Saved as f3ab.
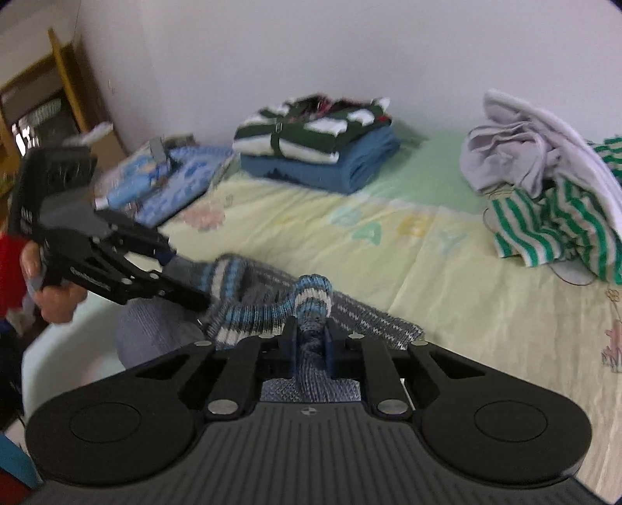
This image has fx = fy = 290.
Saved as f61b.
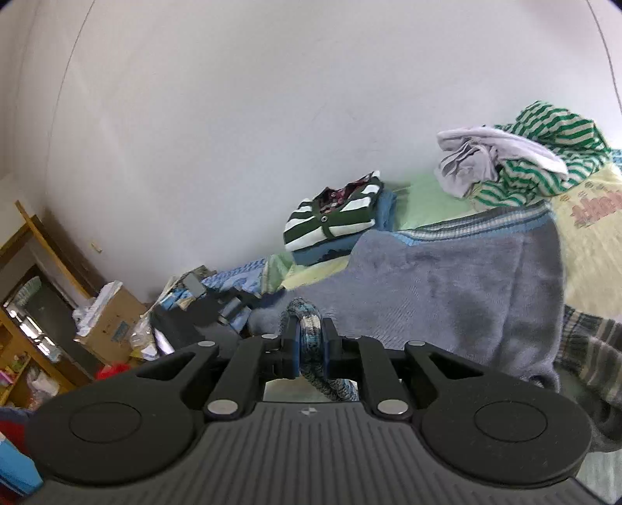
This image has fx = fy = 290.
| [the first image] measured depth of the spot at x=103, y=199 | 33 inches. |
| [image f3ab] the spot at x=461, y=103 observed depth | 15 inches. |
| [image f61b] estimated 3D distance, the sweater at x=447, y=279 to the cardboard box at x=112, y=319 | 52 inches. |
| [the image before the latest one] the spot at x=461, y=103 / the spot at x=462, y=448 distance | 20 inches. |
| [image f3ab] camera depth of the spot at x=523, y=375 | 6 inches. |
